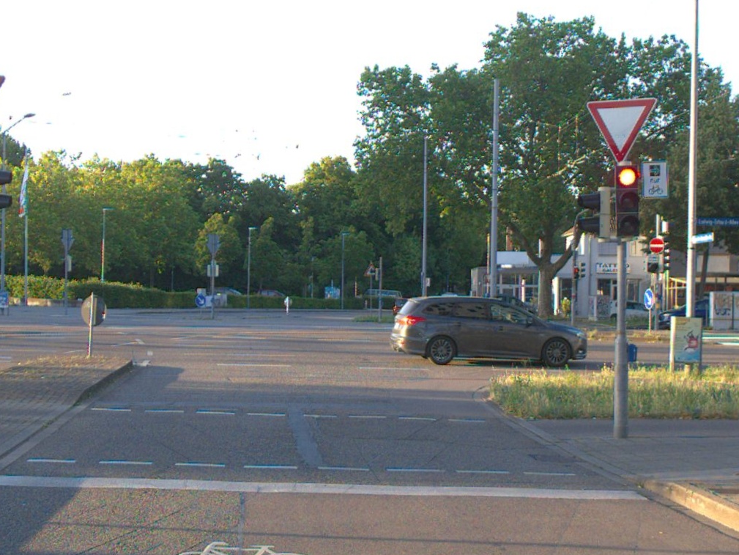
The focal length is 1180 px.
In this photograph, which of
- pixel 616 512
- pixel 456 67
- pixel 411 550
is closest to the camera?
pixel 411 550

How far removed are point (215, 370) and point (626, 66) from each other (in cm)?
5071

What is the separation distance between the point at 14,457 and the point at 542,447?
19.3 feet

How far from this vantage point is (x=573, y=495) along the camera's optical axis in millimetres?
10051

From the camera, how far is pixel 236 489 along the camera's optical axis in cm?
976

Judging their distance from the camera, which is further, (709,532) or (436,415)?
(436,415)

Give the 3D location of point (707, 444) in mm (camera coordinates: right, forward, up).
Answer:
(3789, 13481, -1789)

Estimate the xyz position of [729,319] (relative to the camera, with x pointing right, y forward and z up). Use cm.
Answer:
(1471, 4929, -165)

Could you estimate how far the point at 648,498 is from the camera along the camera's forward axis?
33.0 feet

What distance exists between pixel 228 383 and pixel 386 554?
530 inches

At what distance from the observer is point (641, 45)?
2783 inches

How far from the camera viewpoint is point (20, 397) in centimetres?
1602

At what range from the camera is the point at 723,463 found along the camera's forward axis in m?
11.8

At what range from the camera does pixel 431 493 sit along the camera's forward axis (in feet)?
32.2

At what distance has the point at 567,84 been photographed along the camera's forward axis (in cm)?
6710

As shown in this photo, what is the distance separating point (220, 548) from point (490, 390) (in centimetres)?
1325

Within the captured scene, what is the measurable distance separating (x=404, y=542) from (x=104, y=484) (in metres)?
3.12

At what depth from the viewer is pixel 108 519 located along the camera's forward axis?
822 cm

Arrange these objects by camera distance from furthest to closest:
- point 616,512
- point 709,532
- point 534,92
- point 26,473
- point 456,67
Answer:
point 456,67 → point 534,92 → point 26,473 → point 616,512 → point 709,532

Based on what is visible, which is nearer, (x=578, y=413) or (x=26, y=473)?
(x=26, y=473)

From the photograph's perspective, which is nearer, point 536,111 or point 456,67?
point 536,111

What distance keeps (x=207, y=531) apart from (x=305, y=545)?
0.71 m

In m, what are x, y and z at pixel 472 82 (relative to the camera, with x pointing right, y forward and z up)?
(6.18, 72.16, 11.21)
